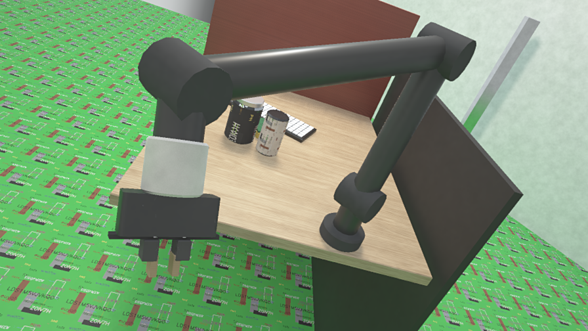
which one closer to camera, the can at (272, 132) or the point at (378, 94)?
The can at (272, 132).
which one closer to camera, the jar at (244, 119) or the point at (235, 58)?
The point at (235, 58).
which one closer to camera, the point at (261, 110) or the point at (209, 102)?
The point at (209, 102).
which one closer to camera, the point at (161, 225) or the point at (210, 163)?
The point at (161, 225).
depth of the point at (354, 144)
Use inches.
54.7in.
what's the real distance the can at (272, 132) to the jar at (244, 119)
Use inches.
3.4in.
